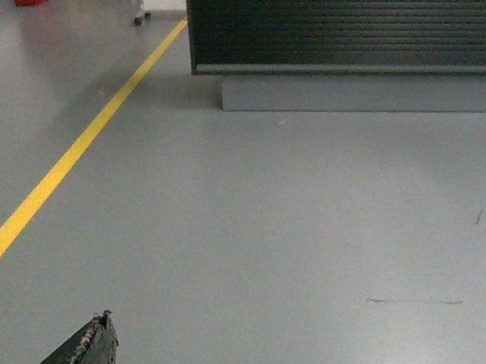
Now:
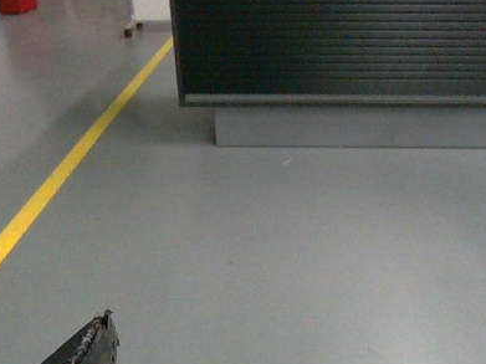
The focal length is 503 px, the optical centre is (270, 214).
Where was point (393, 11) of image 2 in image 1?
out of view
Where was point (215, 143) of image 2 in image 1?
[222, 108]
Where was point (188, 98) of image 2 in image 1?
[199, 68]
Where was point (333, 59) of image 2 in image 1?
[325, 34]
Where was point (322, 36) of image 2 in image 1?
[315, 15]
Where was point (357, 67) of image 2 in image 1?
[345, 41]
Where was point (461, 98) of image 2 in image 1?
[435, 68]
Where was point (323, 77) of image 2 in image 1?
[317, 50]
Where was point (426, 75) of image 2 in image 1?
[405, 48]
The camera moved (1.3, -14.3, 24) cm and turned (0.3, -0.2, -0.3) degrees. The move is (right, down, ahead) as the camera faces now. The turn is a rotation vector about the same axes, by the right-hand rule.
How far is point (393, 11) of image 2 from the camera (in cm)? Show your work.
In image 1: out of view, so can't triangulate
Estimated depth ≈ 130.4 cm
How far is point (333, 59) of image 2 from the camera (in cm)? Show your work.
In image 1: (325, 34)
Lens distortion: small
Corrected for the turn = (325, 34) rotated by (-0.3, 0.2, 0.3) degrees = (328, 37)
Shift in y = 37 − 59 = -22 px
Pixels from centre = 37 − 214 = -177 px
Depth = (focal length × move down − pixels from centre × move ahead) ÷ shift = (503 × (-14.3) − (-177) × 24) ÷ (-22) = (-7192.9 − (-4248)) ÷ (-22) = -2944.9 ÷ (-22) = 133.9 cm
